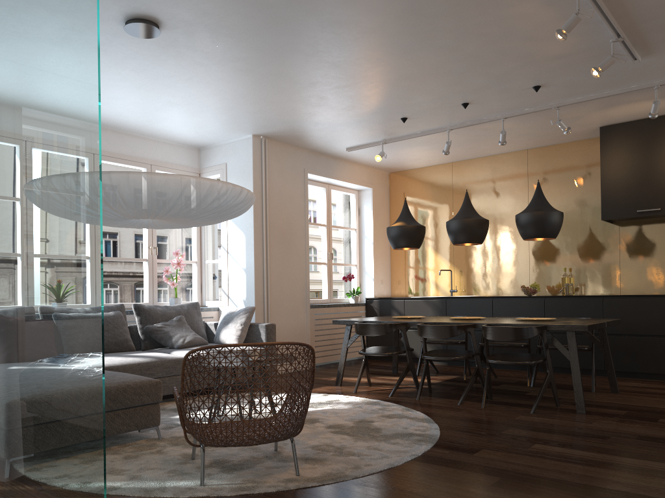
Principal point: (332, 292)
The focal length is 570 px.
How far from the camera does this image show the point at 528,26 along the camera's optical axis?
4.00m

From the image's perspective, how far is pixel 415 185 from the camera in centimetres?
849

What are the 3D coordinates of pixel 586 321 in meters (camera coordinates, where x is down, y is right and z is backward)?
(0.25, 2.18, -4.93)

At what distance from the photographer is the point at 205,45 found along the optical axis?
13.8 feet

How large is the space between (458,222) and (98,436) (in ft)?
13.5

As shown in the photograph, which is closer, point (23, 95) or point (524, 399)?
point (23, 95)

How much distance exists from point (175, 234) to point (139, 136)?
162 feet

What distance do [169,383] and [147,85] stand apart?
2599 millimetres

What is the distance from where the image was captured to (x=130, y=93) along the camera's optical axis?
17.0 ft

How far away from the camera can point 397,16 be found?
3818 mm

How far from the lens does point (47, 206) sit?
2311 millimetres

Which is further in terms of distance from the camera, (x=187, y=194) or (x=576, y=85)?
(x=576, y=85)

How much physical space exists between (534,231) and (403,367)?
9.18 ft

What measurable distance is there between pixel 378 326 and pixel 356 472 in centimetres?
236

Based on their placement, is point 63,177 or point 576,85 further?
point 576,85

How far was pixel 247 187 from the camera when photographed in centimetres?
662

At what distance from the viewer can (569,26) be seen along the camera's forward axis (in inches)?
139

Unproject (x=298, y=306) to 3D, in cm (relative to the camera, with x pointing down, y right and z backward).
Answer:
(18, -42, -713)

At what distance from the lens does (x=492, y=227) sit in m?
7.75

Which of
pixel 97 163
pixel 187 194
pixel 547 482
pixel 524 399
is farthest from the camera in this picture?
pixel 524 399

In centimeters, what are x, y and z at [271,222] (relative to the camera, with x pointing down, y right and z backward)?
(-83, -72, -678)

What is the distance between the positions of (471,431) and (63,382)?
2652mm

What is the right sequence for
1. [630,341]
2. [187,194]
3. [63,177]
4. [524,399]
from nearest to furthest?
[63,177] < [187,194] < [524,399] < [630,341]
